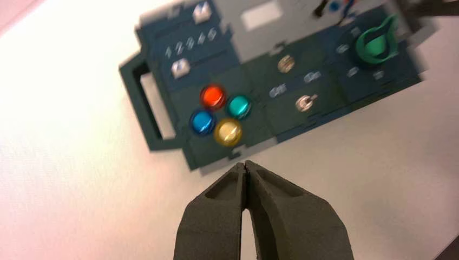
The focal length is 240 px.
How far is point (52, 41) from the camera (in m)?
0.367
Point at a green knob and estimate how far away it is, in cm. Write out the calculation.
Position in the image: (376, 45)
Edge pixels: (358, 56), (394, 34)
Span in the image = sqrt((394 - 358)^2 + (56 - 34)^2) = 42 px
Real span ≈ 5.0 cm
Depth = focal length * real span / span in the image = 240 * 5.0 / 42 = 28.6 cm
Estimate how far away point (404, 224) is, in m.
0.353
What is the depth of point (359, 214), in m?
0.355
